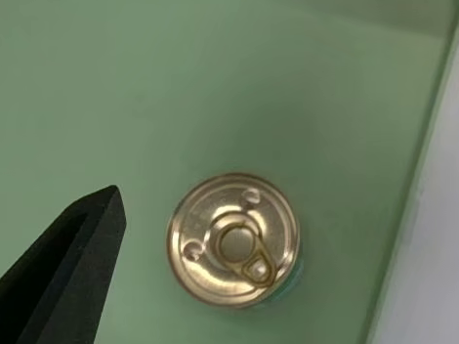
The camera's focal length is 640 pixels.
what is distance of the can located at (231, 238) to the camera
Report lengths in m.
approx. 0.306 metres

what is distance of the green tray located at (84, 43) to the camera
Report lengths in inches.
approx. 15.0 inches

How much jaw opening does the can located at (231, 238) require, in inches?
approx. 2.6 inches

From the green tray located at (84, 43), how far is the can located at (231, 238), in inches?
approx. 6.7 inches

